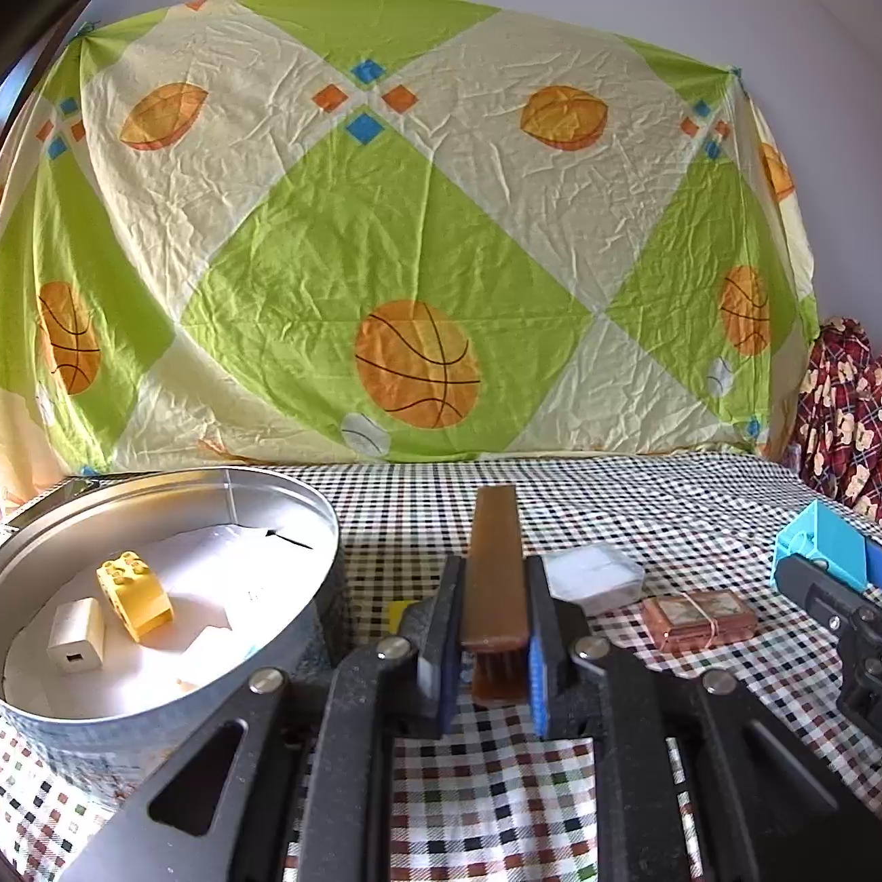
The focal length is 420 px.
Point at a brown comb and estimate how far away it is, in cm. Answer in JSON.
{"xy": [495, 632], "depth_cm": 9.3}
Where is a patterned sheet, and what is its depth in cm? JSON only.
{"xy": [491, 800], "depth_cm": 12.8}
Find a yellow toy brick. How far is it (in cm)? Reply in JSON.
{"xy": [148, 608], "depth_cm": 16.6}
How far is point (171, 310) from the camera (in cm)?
37.3
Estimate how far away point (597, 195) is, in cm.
47.0
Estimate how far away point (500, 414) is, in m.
0.537
